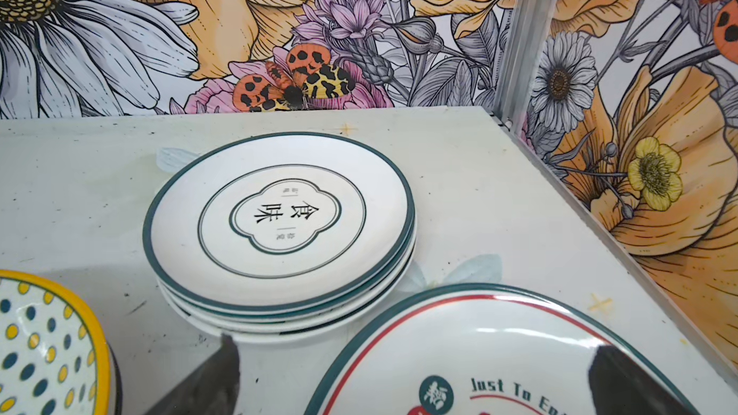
how far left-right is the yellow-rimmed dotted plate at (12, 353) relative to the hand
A: right: 192 millimeters
B: left: 192 millimeters
Answer:
B
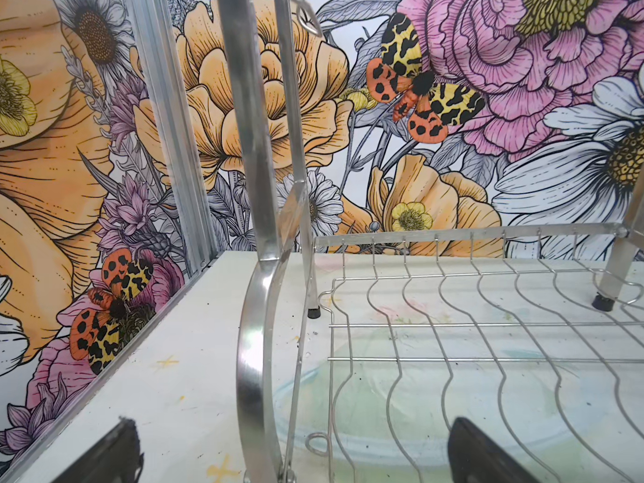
how far left-right is the dish rack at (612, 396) relative to the hand
A: right: 252 millimeters
B: left: 252 millimeters
Answer:
A
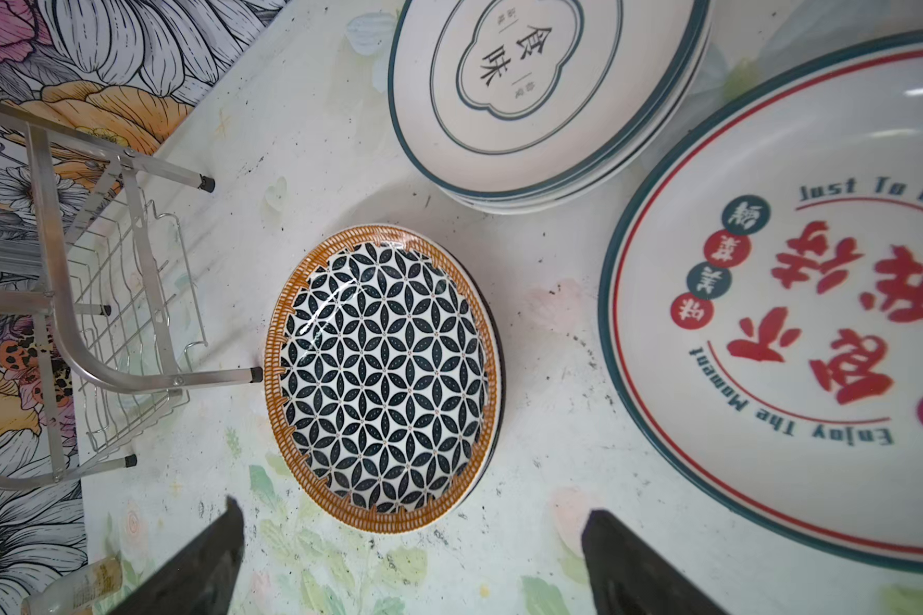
how far left-right is the red-character plate at (762, 276) relative to the hand
A: left: 175 millimeters
B: right: 175 millimeters
Answer:
B
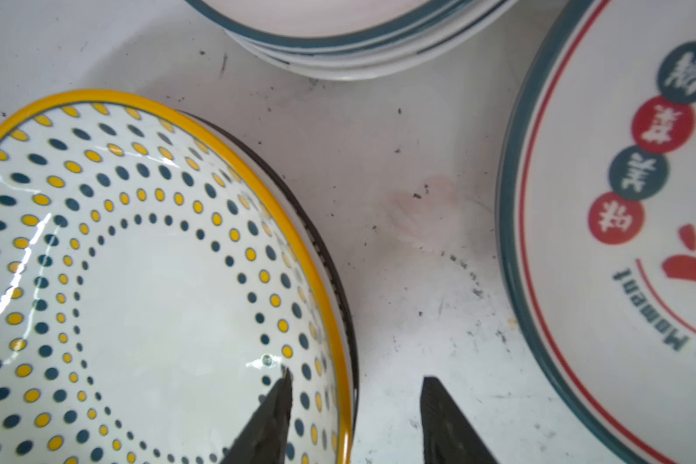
how far left-right is the yellow-rimmed dotted plate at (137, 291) relative to the hand
A: right: 116 millimeters
B: left: 116 millimeters
Answer:
B
